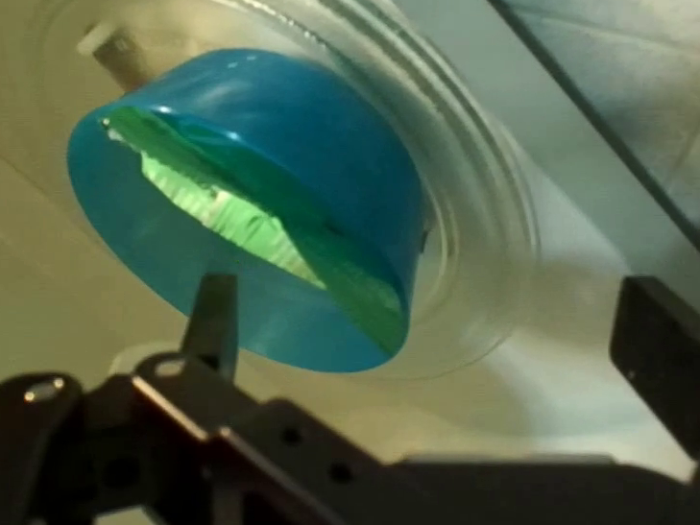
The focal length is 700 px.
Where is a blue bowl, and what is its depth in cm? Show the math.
Location: (294, 121)
Edges: (107, 104), (413, 282)
Span in pixels = √((413 − 107)² + (282 − 104)²) = 354 px
Actual span ≈ 9.6 cm
Depth = focal length × actual span ÷ span in pixels = 700 × 9.6 ÷ 354 = 19.0 cm
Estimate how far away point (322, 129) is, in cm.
19.2
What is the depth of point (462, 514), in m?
0.08
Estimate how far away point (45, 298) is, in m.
0.39
